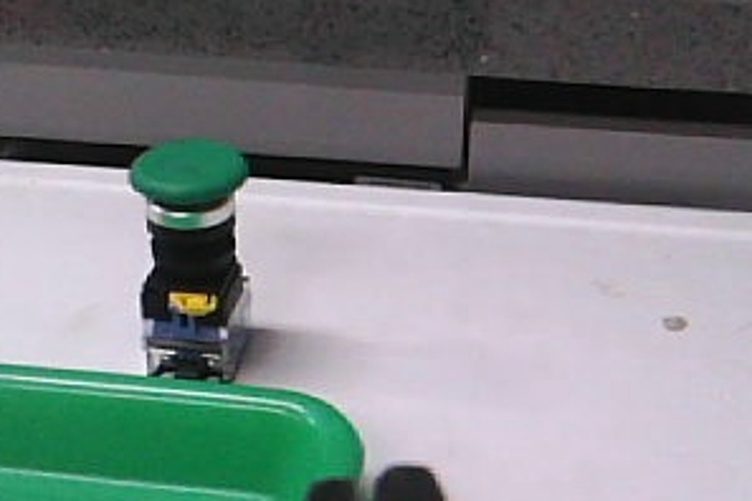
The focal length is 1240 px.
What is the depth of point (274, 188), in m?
0.55
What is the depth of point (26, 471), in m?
0.39
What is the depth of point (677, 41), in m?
0.50
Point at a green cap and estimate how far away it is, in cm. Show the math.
Location: (183, 170)
Opposite edges: (130, 173), (246, 173)
Apparent span = 246 - 130 = 116 px
True span ≈ 3.7 cm
Distance = focal length × true span / apparent span = 1240 × 3.7 / 116 = 39.6 cm
